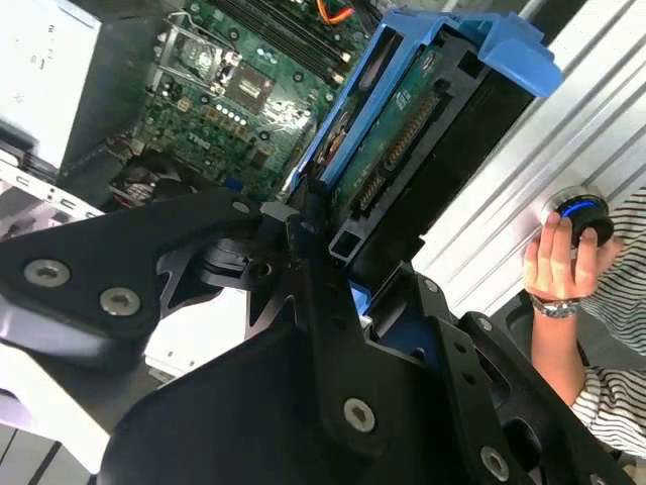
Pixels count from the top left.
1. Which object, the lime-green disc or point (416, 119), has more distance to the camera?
not found
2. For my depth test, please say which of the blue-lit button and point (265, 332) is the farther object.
the blue-lit button
